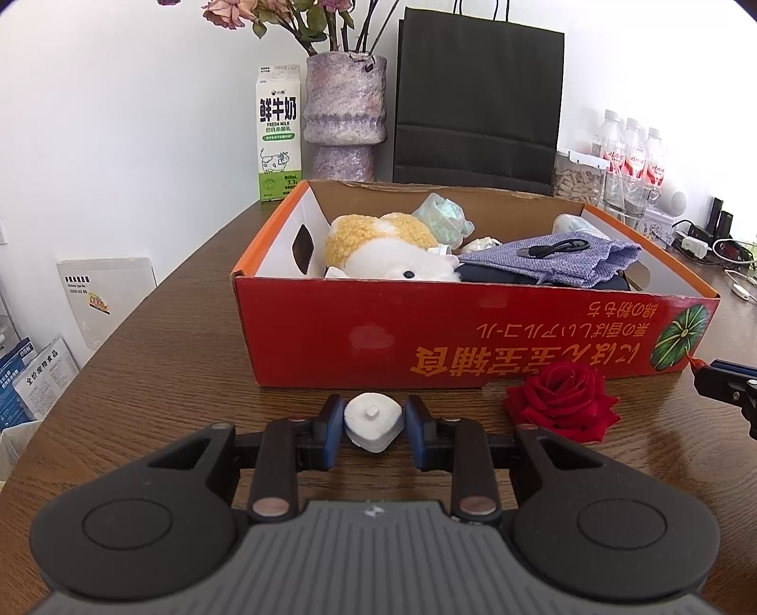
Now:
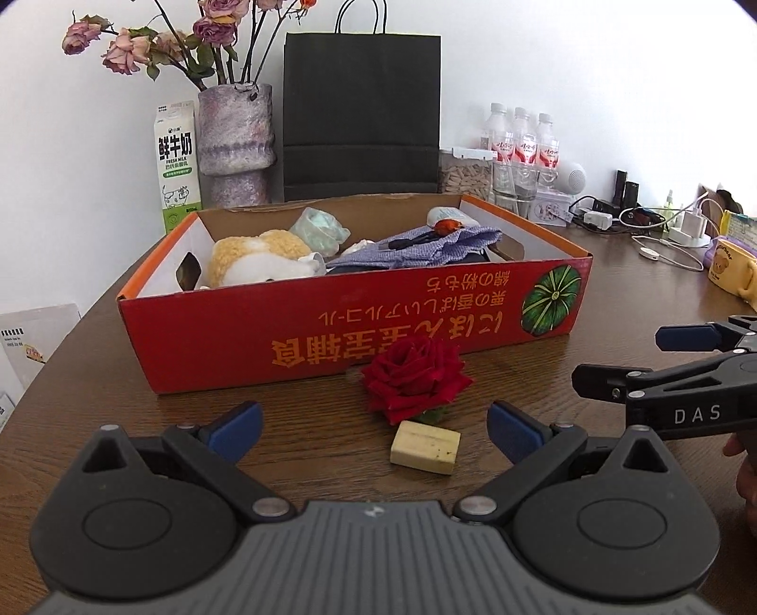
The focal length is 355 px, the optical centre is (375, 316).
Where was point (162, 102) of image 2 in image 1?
[264, 63]
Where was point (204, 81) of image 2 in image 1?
[314, 45]
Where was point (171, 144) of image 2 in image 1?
[274, 107]
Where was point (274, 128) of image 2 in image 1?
[386, 104]
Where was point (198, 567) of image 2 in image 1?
on the gripper
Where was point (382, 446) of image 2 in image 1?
hidden
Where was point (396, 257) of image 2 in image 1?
[545, 267]
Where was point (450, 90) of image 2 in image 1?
[565, 90]
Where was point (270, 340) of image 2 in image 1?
[416, 346]
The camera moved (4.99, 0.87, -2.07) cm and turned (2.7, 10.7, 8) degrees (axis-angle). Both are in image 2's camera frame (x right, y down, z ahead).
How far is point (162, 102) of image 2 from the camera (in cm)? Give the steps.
In image 1: (264, 63)
Lens distortion: too large to triangulate
Estimated depth ~ 49.1 cm
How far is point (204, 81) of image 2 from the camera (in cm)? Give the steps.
In image 1: (314, 45)
Lens distortion: too large to triangulate
Estimated depth ~ 44.0 cm
